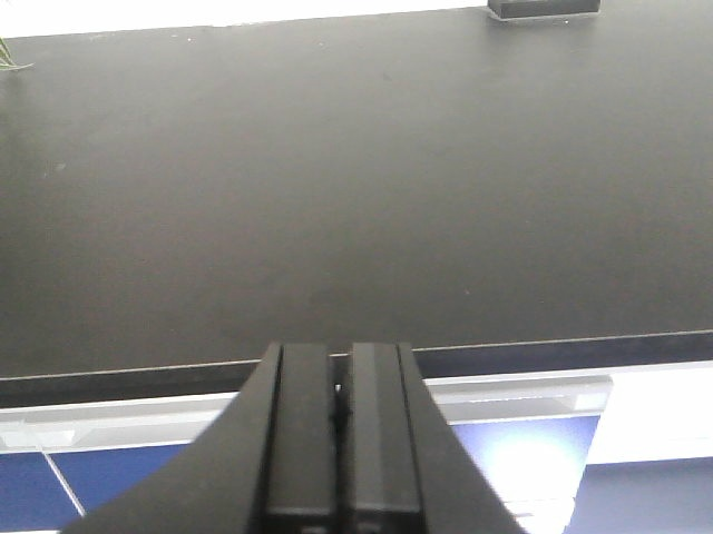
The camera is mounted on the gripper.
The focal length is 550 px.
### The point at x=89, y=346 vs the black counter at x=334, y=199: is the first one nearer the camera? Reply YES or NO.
YES

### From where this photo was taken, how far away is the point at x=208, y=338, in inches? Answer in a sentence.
The estimated depth of the point at x=208, y=338 from the camera is 12.2 in.

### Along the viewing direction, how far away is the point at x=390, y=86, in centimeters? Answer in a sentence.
The point at x=390, y=86 sits 60.6 cm from the camera.

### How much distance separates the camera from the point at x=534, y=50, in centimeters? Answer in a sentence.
Relative to the camera, the point at x=534, y=50 sits at a depth of 66.8 cm.

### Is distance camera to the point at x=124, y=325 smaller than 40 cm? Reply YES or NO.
YES

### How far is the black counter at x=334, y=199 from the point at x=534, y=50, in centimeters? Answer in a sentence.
Taking depth into account, the black counter at x=334, y=199 and the point at x=534, y=50 are 39.9 cm apart.

